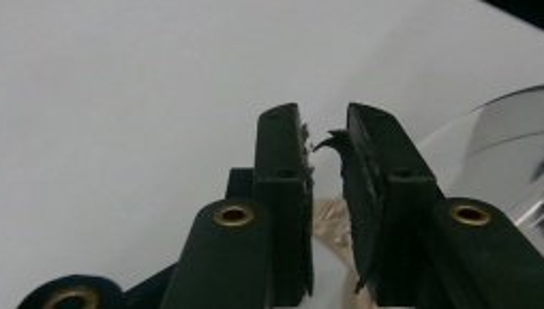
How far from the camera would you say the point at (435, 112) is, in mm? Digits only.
350

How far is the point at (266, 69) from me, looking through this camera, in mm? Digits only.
348

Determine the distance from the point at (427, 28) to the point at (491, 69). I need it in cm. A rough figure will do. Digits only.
7

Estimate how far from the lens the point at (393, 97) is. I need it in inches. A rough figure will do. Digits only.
14

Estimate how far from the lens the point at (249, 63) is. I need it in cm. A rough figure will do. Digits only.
35

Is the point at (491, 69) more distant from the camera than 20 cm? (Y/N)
Y.

